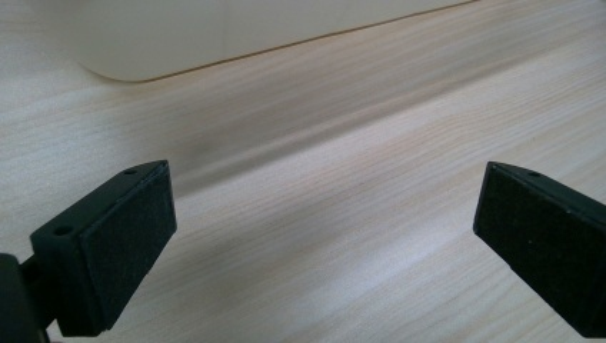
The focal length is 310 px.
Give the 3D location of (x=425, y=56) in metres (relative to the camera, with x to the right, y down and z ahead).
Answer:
(0.070, -0.066, 0.177)

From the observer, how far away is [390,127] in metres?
0.159

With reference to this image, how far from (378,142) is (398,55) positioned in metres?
0.055

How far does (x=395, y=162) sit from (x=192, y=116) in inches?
3.86

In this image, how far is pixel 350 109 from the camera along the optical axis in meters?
0.156

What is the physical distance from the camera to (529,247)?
0.073 metres

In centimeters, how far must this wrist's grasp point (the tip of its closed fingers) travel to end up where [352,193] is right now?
3.7

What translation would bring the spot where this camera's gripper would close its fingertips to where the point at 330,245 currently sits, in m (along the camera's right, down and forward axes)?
(0.002, 0.030, 0.025)

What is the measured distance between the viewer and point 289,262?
0.130 meters

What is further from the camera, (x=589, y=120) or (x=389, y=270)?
(x=589, y=120)

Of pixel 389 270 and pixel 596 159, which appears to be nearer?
pixel 389 270

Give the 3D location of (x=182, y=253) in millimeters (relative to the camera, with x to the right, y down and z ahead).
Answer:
(-47, 32, 120)

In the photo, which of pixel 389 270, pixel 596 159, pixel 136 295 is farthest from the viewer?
pixel 596 159

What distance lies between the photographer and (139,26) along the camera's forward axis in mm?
99

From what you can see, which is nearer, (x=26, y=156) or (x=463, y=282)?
(x=26, y=156)

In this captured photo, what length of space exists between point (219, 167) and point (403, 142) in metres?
0.092

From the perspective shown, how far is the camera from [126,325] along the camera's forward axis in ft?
0.362

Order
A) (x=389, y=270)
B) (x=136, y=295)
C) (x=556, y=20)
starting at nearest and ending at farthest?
(x=136, y=295) → (x=389, y=270) → (x=556, y=20)

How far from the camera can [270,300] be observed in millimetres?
124

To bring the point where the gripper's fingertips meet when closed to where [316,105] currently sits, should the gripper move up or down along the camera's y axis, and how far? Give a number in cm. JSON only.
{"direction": "up", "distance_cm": 3.4}

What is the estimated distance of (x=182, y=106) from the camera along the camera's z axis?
0.441ft

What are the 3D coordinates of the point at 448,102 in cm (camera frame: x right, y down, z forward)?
(8.1, -3.9, 17.3)

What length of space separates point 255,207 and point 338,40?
0.323ft

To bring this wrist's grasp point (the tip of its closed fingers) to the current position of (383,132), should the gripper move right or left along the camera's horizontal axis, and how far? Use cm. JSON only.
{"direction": "right", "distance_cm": 3.1}

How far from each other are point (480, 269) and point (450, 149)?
0.205 feet

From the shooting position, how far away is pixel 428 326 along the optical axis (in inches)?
5.45
